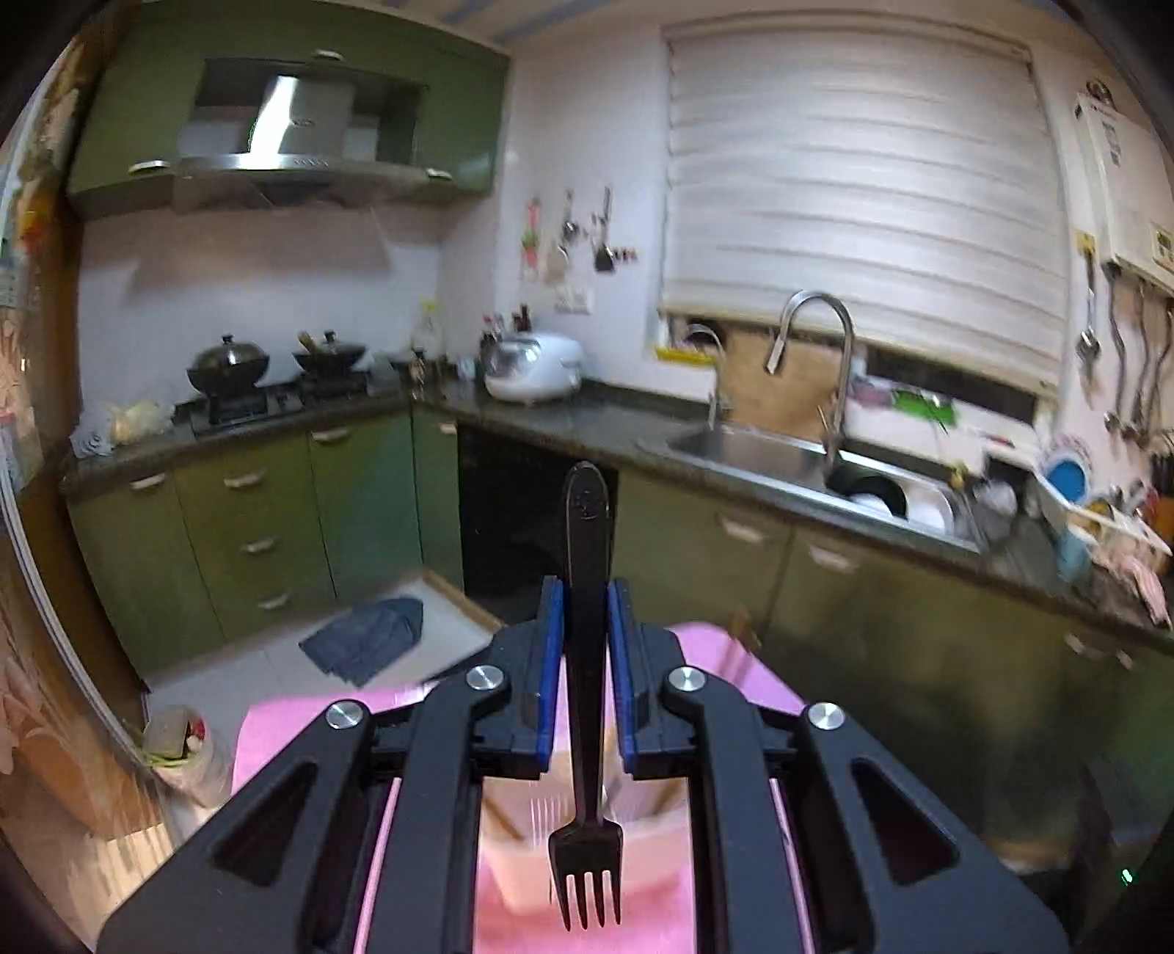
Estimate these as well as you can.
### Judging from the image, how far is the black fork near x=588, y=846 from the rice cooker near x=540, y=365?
134.6 cm

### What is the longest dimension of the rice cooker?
31.7 cm

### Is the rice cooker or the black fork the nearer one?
the black fork

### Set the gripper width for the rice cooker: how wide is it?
21.9 cm

